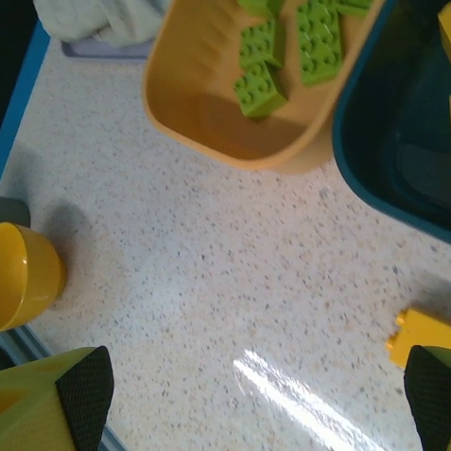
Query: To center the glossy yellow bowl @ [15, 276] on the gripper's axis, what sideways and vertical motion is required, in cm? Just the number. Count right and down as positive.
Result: [-27.7, 16.5]
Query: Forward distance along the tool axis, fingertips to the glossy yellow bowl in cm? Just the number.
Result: 28.5
